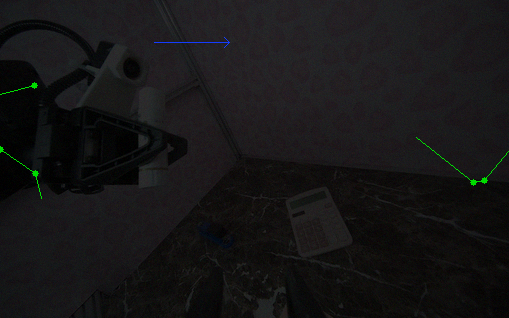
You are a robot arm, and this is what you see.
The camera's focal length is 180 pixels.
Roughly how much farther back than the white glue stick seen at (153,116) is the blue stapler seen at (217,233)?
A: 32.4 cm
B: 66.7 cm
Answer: A
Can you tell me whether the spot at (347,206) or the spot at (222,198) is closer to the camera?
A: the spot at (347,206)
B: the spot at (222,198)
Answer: A
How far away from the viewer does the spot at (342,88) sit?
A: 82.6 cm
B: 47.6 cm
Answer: B
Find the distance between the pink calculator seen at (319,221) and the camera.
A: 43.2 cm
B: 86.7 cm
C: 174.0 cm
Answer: A
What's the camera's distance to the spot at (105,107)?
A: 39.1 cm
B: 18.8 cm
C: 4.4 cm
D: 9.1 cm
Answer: B
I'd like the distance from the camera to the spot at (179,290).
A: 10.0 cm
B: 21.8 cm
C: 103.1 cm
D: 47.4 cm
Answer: D
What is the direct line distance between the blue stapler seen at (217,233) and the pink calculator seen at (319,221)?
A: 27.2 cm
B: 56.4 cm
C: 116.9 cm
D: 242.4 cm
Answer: A
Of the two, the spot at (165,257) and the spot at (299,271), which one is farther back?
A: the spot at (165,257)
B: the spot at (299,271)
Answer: A
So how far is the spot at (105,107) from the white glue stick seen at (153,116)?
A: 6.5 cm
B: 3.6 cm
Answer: A
